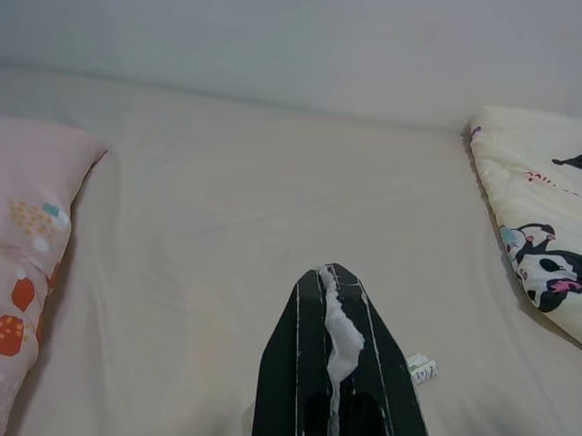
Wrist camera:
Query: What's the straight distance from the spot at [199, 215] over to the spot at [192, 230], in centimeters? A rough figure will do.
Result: 3 centimeters
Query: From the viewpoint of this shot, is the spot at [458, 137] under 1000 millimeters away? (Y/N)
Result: Y
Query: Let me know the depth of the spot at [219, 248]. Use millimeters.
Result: 552 millimeters
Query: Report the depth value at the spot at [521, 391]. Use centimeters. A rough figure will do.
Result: 43 centimeters
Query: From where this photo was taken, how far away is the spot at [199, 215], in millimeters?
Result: 598 millimeters
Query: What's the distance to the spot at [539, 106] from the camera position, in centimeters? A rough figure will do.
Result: 82 centimeters
